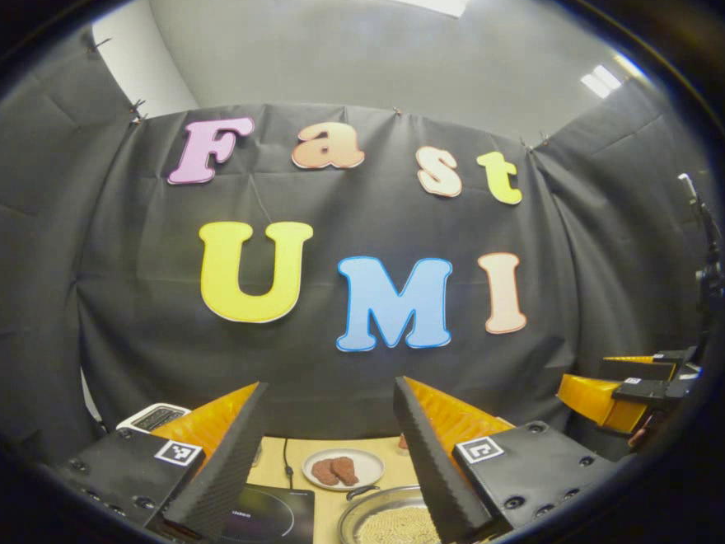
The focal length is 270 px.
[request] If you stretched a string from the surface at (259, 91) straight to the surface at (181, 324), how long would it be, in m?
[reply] Approx. 2.583 metres
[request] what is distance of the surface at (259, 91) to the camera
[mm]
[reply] Approx. 1876 millimetres
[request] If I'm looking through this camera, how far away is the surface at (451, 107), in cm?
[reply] Approx. 198.7 centimetres
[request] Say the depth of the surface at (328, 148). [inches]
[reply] Approx. 35.6 inches
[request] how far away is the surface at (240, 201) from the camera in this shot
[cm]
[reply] Approx. 76.7 centimetres
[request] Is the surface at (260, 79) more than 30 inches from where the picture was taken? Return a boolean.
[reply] True
